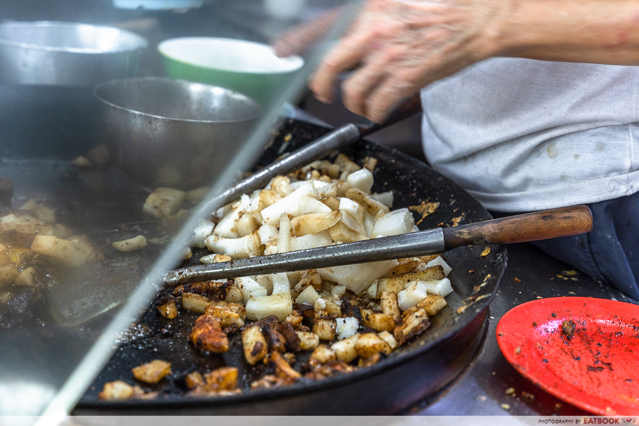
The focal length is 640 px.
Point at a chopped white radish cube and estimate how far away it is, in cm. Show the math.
Location: (357, 274)
Edge pixels: (323, 278), (397, 264)
Span in the image = sqrt((397 - 323)^2 + (278 - 264)^2) = 75 px
Real span ≈ 7.3 cm
Depth = focal length * real span / span in the image = 640 * 7.3 / 75 = 62.3 cm
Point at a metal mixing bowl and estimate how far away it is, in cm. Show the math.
Location: (174, 128)
Edge pixels: (103, 122), (247, 133)
Span in the image = sqrt((247 - 103)^2 + (133 - 122)^2) = 144 px
Real span ≈ 17.4 cm
Depth = focal length * real span / span in the image = 640 * 17.4 / 144 = 77.3 cm
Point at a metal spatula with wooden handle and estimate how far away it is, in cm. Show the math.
Location: (400, 244)
Edge pixels: (163, 279), (592, 218)
Span in the image = sqrt((592 - 163)^2 + (279 - 218)^2) = 433 px
Real span ≈ 38.3 cm
Depth = focal length * real span / span in the image = 640 * 38.3 / 433 = 56.6 cm
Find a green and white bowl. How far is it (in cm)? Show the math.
Location: (229, 65)
Edge pixels: (158, 48), (292, 75)
Span in the image = sqrt((292 - 158)^2 + (75 - 48)^2) = 137 px
Real span ≈ 20.5 cm
Depth = focal length * real span / span in the image = 640 * 20.5 / 137 = 95.8 cm
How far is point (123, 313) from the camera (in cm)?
56.4
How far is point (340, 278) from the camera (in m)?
0.619
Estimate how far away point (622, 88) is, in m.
0.659
